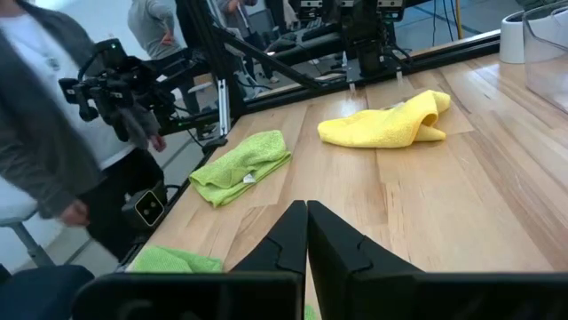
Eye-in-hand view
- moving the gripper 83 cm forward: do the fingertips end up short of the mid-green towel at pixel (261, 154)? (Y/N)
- N
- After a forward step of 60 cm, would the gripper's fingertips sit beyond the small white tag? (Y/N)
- Y
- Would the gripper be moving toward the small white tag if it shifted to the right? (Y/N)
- N
